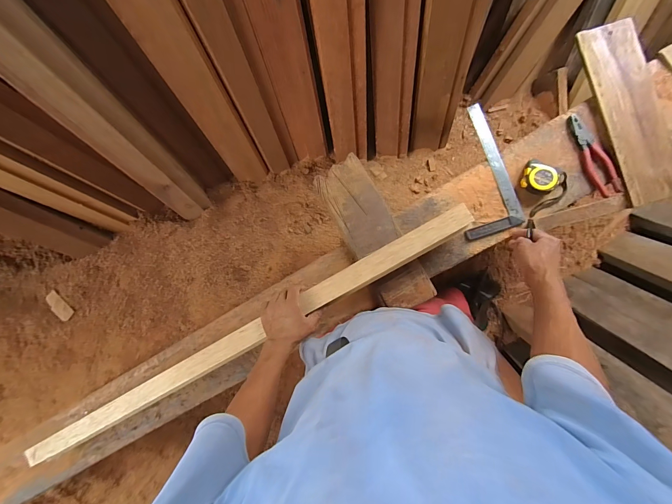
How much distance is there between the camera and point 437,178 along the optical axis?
106.6cm

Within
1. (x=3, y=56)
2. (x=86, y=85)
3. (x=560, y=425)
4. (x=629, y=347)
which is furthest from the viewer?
(x=629, y=347)

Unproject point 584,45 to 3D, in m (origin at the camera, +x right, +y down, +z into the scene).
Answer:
(0.522, -0.435, 0.647)

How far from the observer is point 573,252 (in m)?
1.172

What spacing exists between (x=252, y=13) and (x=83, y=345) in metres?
0.968

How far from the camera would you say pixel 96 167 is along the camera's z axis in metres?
0.832

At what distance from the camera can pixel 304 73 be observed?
73.1 centimetres

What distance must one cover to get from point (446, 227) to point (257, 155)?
0.616m

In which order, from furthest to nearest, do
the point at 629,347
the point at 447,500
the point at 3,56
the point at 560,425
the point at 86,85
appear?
the point at 629,347
the point at 86,85
the point at 3,56
the point at 560,425
the point at 447,500

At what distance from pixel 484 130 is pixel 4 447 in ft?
4.940

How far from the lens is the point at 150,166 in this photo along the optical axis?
30.13 inches

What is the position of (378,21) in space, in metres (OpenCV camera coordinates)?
(0.088, -0.478, 0.640)

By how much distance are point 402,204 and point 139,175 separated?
2.474 ft

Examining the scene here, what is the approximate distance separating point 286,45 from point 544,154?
24.16 inches

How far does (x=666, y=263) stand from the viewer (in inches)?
37.09

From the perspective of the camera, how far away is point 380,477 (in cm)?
22.8

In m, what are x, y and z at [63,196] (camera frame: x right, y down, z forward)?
(-0.744, -0.150, 0.841)

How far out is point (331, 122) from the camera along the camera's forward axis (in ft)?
2.805

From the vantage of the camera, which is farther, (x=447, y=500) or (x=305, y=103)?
(x=305, y=103)

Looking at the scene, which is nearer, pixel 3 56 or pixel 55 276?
pixel 3 56

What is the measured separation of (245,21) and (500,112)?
905 millimetres

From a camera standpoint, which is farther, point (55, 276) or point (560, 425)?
point (55, 276)

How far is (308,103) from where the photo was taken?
0.810 meters
